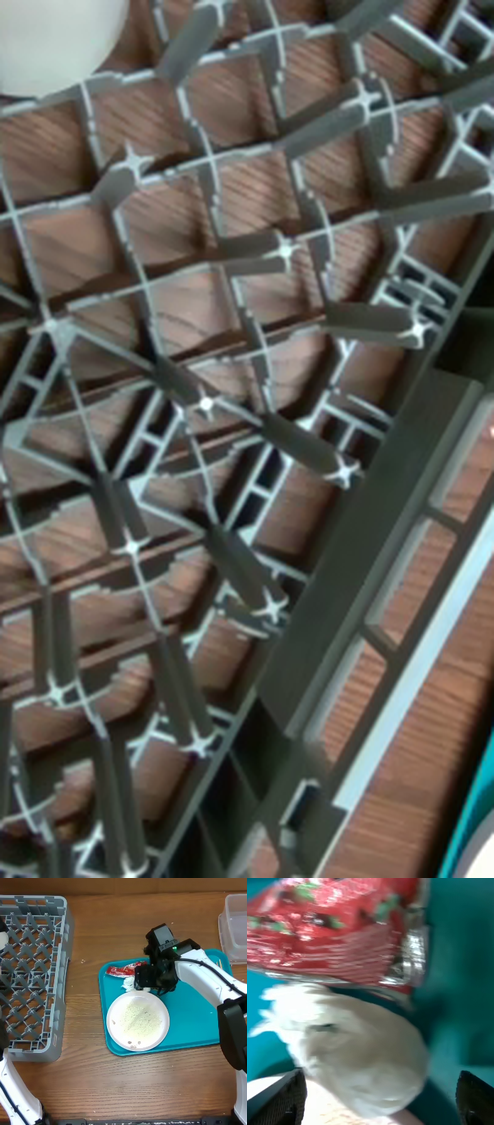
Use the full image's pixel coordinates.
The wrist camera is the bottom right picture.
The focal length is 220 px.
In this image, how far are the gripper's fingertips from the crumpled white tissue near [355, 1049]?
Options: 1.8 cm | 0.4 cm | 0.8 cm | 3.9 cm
1.8 cm
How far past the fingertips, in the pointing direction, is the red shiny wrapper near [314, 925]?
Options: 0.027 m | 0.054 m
0.027 m
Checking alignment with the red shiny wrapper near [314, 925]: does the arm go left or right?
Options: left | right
left
